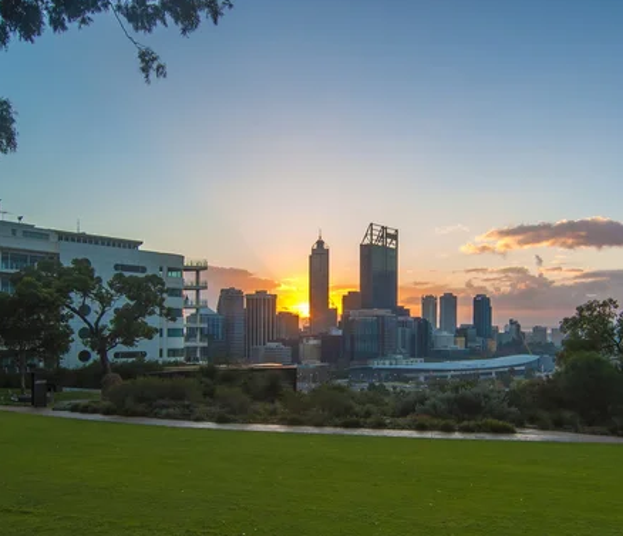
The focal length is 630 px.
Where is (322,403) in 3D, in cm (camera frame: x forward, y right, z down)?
(2034, 35, 439)

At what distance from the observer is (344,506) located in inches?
293

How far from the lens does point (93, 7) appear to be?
970 cm

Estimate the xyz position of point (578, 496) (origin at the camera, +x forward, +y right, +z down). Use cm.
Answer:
(813, 353, 303)

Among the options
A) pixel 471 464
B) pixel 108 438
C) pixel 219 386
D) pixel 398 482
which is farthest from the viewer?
pixel 219 386

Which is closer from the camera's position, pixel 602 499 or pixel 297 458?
pixel 602 499

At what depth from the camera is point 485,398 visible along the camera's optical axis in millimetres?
19739

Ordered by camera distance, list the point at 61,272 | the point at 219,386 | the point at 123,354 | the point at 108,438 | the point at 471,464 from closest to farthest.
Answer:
the point at 471,464, the point at 108,438, the point at 219,386, the point at 61,272, the point at 123,354

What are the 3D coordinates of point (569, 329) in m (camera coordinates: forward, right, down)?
(25.04, 10.40, 2.47)

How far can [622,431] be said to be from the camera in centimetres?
1696

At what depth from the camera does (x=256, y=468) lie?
10.1 meters

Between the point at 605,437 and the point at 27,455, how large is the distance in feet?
45.7

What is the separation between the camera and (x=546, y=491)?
27.7 ft

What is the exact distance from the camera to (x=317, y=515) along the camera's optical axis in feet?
23.0

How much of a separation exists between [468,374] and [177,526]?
47481 mm

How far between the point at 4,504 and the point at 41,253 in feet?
168

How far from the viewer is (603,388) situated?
19.6 m

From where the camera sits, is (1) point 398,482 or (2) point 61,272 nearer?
(1) point 398,482

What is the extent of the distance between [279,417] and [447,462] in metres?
9.06

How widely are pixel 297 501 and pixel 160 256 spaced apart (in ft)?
185

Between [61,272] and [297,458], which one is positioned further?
[61,272]

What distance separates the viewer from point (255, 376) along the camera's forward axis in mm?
26470

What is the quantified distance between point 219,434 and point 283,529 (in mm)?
9364
